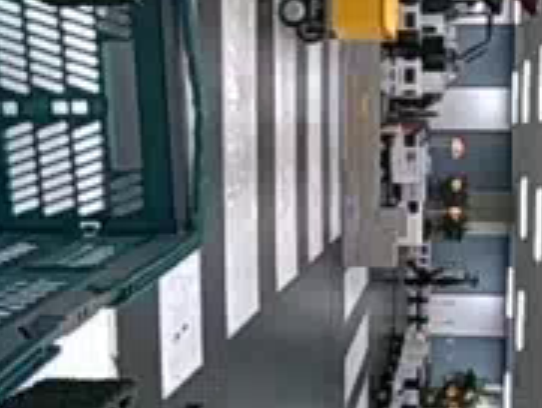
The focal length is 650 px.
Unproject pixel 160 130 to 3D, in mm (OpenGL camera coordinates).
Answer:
(-73, 50, -462)

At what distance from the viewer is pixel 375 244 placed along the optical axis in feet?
22.015

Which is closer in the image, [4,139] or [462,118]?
[4,139]

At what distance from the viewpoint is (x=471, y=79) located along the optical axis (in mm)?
13121

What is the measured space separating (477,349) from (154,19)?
1410.9 centimetres

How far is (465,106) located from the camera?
13173 millimetres

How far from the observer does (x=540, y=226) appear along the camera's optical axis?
10156 millimetres

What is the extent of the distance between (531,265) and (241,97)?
28.491 feet

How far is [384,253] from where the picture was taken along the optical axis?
262.42 inches

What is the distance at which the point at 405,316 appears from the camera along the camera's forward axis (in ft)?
43.374

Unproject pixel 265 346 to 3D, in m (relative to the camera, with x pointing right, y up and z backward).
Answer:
(-0.017, -0.851, -3.960)

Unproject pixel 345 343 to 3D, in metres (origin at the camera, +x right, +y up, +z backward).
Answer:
(0.813, -1.475, -6.870)

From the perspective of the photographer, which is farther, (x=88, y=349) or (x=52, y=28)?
(x=88, y=349)

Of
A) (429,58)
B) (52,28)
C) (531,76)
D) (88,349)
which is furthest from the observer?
(531,76)

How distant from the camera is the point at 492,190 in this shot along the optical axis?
13.123 m

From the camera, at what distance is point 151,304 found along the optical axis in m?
2.503

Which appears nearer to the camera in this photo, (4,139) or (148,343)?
(4,139)

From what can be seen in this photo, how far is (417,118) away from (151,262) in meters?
9.813

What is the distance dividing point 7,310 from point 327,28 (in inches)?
164.65

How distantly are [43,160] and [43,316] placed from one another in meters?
0.191

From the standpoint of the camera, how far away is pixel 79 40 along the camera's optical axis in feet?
1.531

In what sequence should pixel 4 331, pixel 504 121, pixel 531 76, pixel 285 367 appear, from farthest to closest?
pixel 504 121
pixel 531 76
pixel 285 367
pixel 4 331

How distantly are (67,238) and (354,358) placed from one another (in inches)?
287.94
